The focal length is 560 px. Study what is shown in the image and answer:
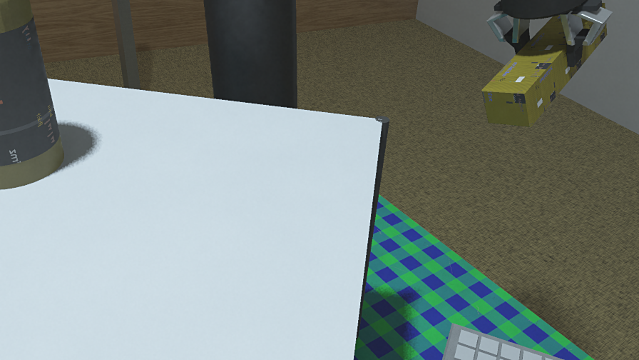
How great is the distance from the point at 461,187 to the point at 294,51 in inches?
82.06

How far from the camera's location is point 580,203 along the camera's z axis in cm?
242.5

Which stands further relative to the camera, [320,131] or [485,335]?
[485,335]

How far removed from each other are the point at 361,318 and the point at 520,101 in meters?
0.259

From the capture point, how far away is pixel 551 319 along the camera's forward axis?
1.850 m

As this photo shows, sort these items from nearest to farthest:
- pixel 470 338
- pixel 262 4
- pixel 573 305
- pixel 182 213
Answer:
pixel 182 213 < pixel 262 4 < pixel 470 338 < pixel 573 305

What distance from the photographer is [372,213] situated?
0.447 m

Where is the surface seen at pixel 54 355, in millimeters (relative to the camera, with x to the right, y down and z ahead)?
(-104, 69, 220)

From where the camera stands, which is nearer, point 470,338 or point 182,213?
point 182,213

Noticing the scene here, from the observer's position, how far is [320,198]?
12.57 inches

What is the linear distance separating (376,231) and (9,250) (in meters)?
0.456

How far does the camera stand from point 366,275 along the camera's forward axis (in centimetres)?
48.5

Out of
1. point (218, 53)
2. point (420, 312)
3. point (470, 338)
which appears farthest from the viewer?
point (420, 312)

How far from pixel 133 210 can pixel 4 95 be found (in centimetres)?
8.6

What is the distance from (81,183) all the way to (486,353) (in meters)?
0.376

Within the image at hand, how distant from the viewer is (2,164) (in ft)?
0.985

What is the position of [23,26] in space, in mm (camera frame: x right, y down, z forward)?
(-148, -77, 281)

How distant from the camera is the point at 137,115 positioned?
0.388m

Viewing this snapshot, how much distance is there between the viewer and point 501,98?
0.543 m

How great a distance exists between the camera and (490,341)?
516 mm

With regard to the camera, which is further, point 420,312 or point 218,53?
point 420,312

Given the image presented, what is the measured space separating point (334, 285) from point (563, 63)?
426 mm

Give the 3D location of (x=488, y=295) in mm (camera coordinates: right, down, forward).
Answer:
(178, 121, 590)
